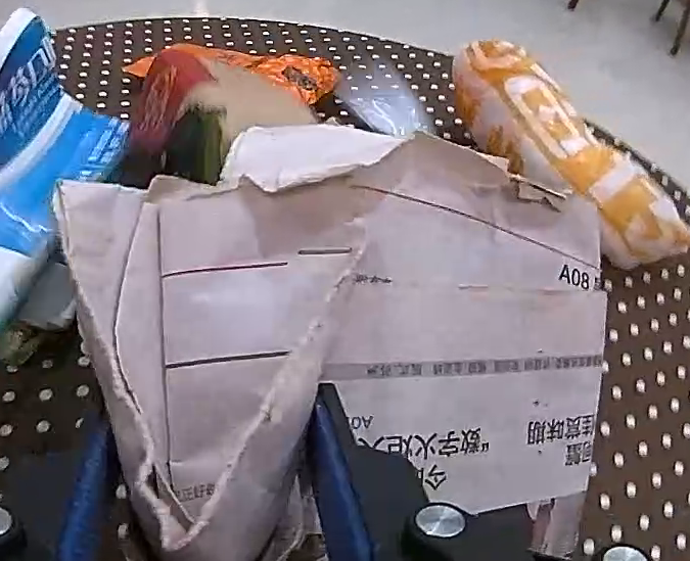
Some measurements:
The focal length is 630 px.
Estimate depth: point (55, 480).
~86 mm
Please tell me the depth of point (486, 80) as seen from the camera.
~263 mm
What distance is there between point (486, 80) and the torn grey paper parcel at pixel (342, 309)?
~177 mm
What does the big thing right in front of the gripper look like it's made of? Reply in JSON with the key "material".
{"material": "paper"}
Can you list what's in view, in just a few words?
Folded newspaper, blue-and-white pouch, orange wrappers, clear plastic, dotted table, gripper
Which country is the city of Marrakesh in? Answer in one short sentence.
Marrakesh is in Morocco.
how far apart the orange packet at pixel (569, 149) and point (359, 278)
~155 mm
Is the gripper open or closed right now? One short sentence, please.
The gripper is open, with its two blue fingers apart.
